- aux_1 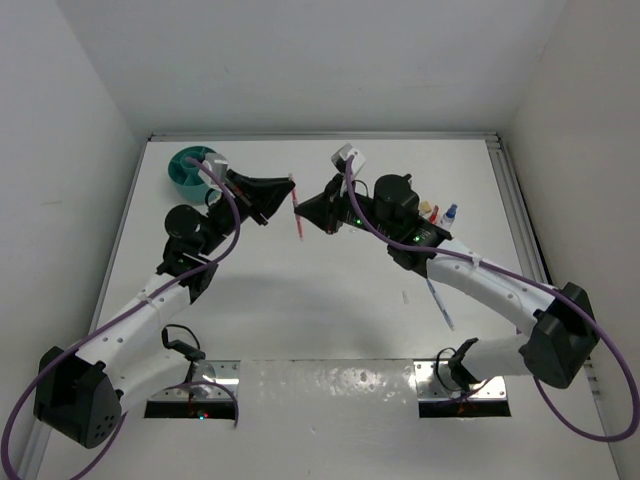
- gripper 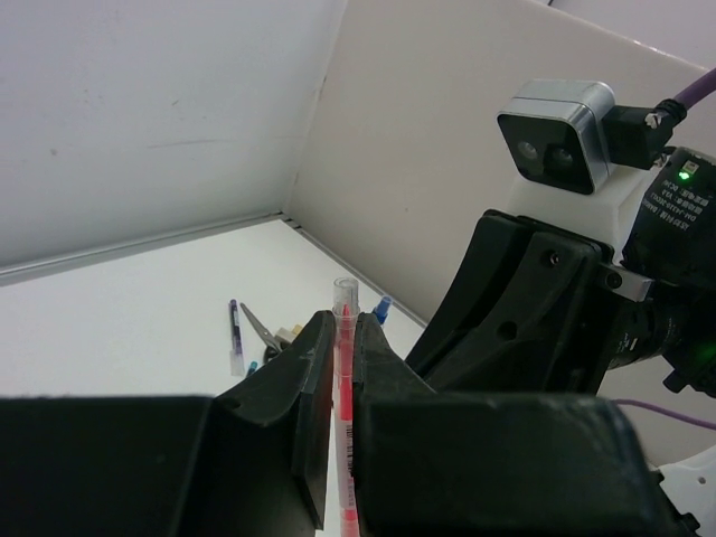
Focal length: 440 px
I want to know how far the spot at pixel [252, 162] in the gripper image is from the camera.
It's 864 millimeters away.
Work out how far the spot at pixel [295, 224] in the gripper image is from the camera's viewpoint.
1004 millimeters, roughly.
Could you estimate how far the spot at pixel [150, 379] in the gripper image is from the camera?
Close to 503 millimeters.
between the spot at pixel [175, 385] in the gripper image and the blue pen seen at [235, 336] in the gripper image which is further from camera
The blue pen seen at [235, 336] in the gripper image is further away.
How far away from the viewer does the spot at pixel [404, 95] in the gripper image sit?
806 millimeters, roughly.
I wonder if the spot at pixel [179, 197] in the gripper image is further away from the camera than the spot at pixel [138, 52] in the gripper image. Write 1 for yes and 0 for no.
1
